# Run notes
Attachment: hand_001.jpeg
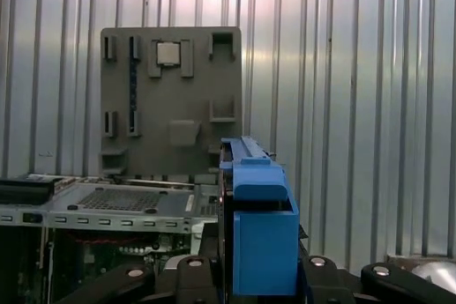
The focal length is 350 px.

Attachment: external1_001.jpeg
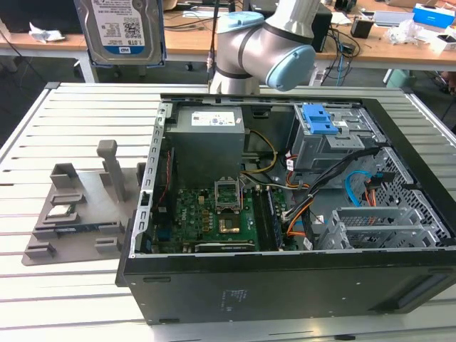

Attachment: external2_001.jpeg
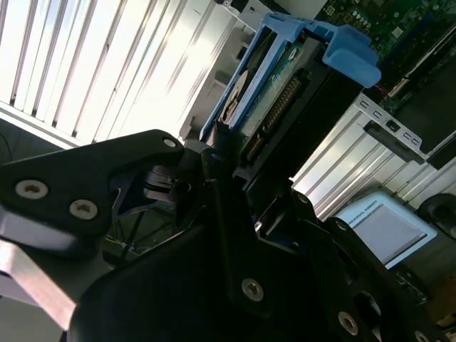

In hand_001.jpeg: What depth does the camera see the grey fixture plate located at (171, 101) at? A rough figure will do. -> 52 cm
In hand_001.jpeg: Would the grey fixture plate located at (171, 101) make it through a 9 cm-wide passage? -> nope
